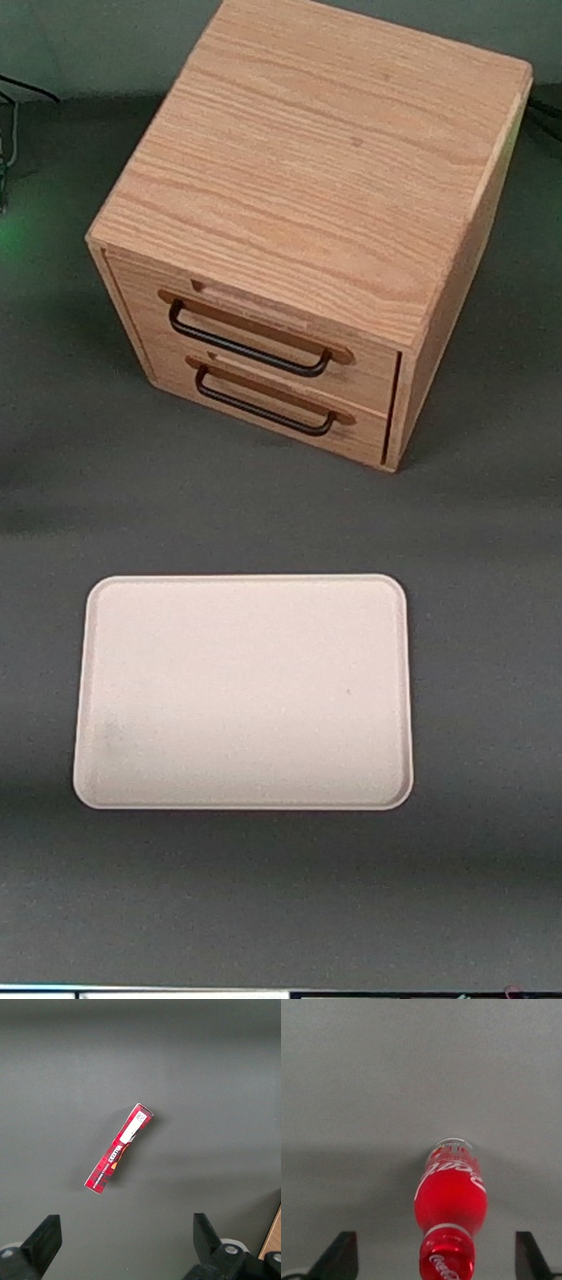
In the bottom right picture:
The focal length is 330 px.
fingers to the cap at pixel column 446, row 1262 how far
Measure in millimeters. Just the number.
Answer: 20
